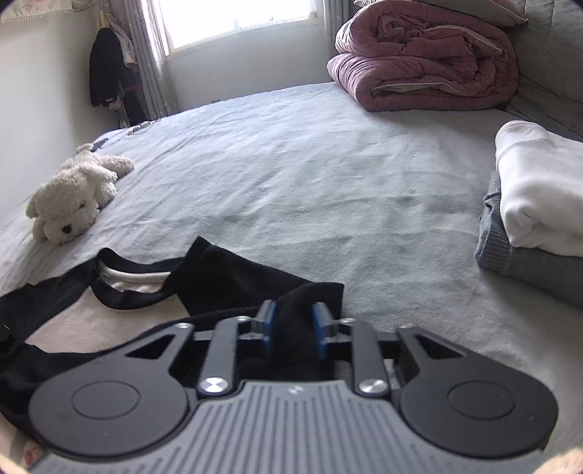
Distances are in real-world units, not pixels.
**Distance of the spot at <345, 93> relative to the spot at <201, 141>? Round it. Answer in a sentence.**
Going straight from the spot at <201, 141> to the spot at <345, 93> covers 0.51 m.

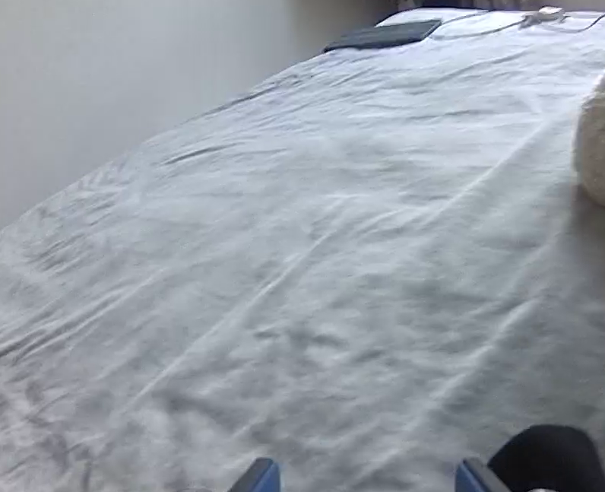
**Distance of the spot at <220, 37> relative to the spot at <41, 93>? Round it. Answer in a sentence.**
Going straight from the spot at <41, 93> to the spot at <220, 37> covers 0.64 m.

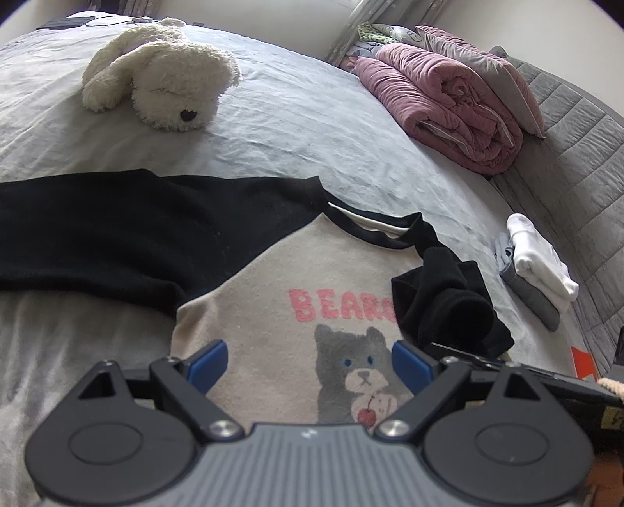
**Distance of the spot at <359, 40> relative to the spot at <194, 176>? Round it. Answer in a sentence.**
Going straight from the spot at <194, 176> to the spot at <359, 40> covers 2.07 m.

